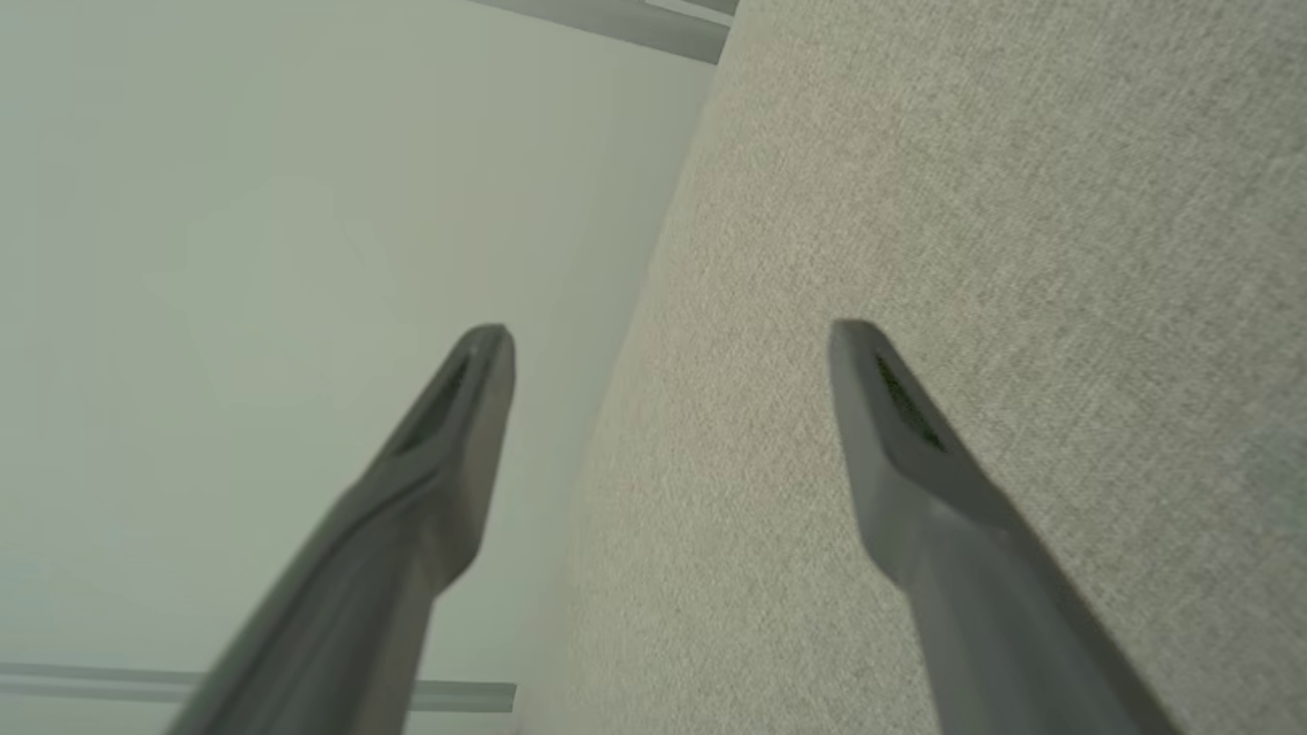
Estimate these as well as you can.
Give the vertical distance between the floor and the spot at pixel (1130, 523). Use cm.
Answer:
It's 0.0 cm up.
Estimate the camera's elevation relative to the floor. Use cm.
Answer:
The camera is at 13.7 cm.
